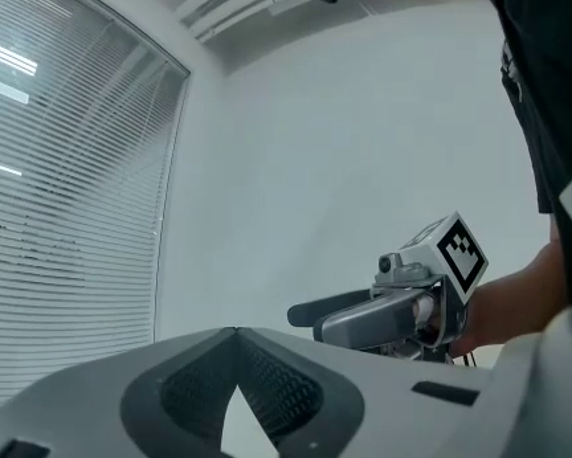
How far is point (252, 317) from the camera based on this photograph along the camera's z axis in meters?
0.82

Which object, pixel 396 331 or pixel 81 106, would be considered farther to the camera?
pixel 81 106

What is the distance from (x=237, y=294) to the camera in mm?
856

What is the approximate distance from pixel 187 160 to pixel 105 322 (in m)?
0.81

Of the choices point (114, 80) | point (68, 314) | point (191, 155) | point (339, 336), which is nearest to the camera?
point (339, 336)

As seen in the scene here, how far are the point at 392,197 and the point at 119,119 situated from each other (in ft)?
3.67

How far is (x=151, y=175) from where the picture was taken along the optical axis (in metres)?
0.72

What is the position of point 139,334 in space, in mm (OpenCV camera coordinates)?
(-549, 420, 588)

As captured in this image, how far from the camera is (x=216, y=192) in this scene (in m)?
1.02

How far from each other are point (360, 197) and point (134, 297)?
3.126 feet

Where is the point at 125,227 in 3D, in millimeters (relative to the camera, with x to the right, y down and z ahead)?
(-598, -8, 598)

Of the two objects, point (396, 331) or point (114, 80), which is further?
point (114, 80)

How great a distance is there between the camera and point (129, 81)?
0.60 meters

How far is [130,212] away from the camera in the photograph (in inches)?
24.48

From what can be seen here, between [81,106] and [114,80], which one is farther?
[114,80]

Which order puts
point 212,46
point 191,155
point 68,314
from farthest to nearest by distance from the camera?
point 212,46, point 191,155, point 68,314

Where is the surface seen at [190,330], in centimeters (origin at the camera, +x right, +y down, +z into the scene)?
(-42.8, 47.7, 79.3)

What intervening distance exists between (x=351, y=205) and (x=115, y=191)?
902 millimetres

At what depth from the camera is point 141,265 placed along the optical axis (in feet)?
2.12

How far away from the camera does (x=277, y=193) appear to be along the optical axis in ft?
2.94

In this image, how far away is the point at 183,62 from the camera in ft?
2.94

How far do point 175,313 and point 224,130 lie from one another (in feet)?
3.47

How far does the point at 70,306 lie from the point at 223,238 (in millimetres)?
692
